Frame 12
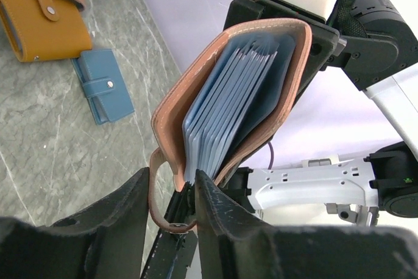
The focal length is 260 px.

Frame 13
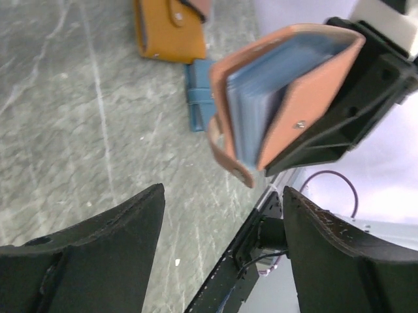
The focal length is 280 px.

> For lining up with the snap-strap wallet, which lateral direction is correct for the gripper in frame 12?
Left.
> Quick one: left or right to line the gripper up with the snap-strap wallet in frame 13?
Right.
